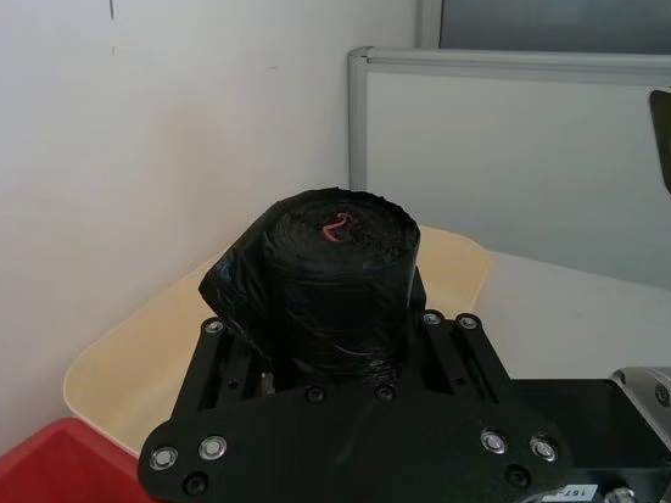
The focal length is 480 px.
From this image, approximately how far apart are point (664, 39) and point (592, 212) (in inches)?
9.84

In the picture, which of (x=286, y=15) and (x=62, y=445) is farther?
(x=286, y=15)

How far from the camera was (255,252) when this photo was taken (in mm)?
131

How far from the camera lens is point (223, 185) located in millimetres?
530

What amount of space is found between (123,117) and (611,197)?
0.573 m

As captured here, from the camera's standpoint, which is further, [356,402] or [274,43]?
[274,43]

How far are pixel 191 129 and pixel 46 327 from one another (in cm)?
22.1

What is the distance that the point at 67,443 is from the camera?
0.312 m

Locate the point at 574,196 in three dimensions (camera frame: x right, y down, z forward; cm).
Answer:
(31.2, -7.2, 63.0)

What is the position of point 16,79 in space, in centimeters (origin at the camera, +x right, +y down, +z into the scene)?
(-22.0, -11.8, 31.9)

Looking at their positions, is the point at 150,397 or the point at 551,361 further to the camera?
the point at 551,361

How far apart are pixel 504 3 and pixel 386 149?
0.896 ft

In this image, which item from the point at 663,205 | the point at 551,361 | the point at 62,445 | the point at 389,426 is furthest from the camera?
the point at 663,205

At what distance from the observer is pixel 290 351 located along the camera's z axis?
139mm

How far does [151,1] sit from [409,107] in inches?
14.95

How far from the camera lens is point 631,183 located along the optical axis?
592 mm

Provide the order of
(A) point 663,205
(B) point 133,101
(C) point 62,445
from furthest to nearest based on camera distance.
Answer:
1. (A) point 663,205
2. (B) point 133,101
3. (C) point 62,445

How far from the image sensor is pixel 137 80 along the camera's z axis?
398 mm

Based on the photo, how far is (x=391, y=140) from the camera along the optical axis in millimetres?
704

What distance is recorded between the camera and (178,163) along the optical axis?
0.466m

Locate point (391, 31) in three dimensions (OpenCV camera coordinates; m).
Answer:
(0.088, -0.347, 0.749)

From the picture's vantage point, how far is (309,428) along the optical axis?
0.105 meters

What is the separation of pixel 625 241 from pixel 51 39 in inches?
26.29
